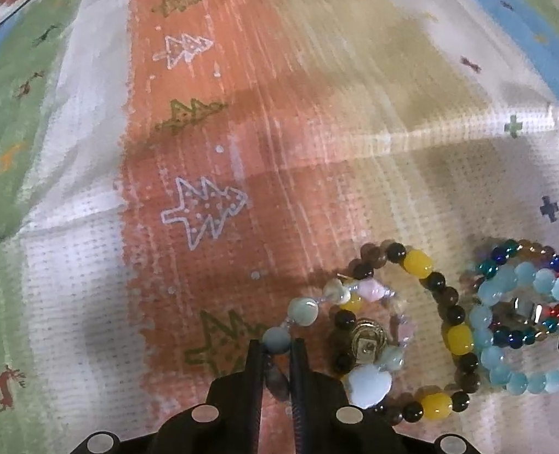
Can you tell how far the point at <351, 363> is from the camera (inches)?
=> Its depth is about 5.2 inches.
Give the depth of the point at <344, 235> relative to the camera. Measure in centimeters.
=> Around 15.5 centimeters.
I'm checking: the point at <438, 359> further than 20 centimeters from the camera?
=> no
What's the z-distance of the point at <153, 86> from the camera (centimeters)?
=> 19.6 centimeters from the camera.
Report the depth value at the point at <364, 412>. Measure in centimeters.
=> The camera is 7.3 centimeters from the point at <364, 412>.
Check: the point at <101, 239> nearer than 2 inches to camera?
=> no
